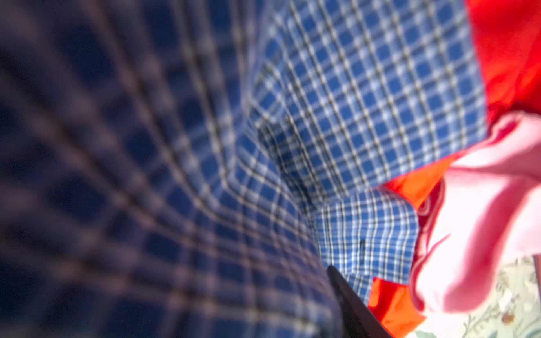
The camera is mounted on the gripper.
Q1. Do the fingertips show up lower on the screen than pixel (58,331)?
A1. No.

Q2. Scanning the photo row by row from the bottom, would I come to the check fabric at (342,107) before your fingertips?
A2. No.

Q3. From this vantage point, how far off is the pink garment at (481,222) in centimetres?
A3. 11.2 centimetres.

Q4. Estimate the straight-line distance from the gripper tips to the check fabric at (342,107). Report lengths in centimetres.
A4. 8.0 centimetres.

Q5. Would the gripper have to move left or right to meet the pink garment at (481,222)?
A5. Right.

